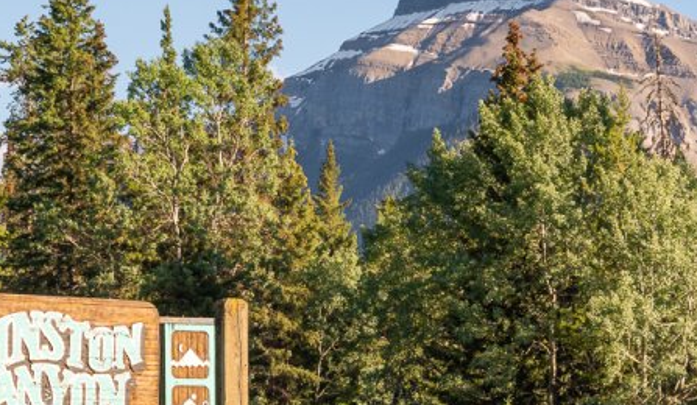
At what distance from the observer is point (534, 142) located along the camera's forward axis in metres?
49.6

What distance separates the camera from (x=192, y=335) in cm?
1794

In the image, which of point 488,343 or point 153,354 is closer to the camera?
point 153,354

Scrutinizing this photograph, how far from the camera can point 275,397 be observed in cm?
5246

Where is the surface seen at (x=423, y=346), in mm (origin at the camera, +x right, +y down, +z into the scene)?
(2533, 4884, 51675)

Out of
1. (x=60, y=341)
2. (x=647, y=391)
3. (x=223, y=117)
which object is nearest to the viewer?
(x=60, y=341)

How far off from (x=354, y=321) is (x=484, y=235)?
593 cm

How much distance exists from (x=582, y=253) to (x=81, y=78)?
77.3 ft

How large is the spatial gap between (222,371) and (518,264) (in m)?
32.0

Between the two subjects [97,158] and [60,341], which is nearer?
[60,341]

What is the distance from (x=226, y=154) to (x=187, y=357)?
38.4 metres

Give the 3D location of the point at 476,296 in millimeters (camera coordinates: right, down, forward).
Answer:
(4083, 3017, 48861)

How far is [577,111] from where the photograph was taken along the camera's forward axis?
54.0 meters

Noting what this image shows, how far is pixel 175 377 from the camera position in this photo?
58.3 ft

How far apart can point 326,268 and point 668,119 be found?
23.5 m

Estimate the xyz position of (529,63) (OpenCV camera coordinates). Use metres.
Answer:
(6.59, -5.08, 56.08)

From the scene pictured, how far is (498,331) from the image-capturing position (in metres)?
48.9

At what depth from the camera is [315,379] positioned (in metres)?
52.4

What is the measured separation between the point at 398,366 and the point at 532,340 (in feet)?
22.4

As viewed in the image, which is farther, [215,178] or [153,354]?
[215,178]

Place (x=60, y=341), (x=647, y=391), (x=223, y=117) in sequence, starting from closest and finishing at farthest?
(x=60, y=341) → (x=647, y=391) → (x=223, y=117)

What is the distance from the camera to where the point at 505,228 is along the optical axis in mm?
48199

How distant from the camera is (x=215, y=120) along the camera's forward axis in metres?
55.6
